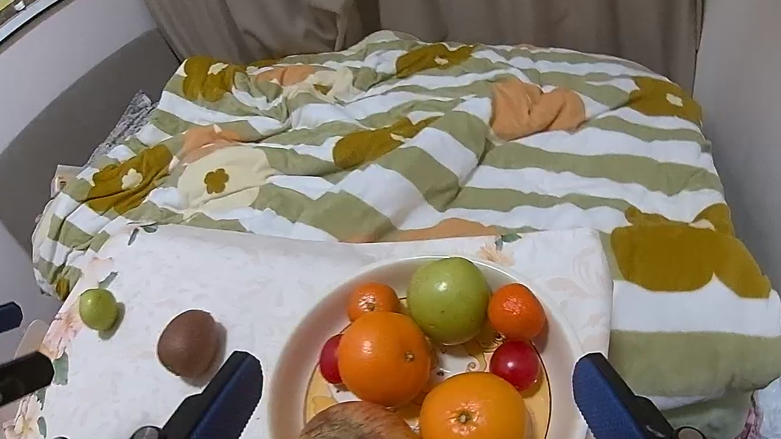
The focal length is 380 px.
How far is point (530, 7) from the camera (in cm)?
99.2
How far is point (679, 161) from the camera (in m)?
0.56
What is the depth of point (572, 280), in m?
0.26
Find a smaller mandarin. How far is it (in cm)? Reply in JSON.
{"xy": [516, 313], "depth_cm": 21.0}
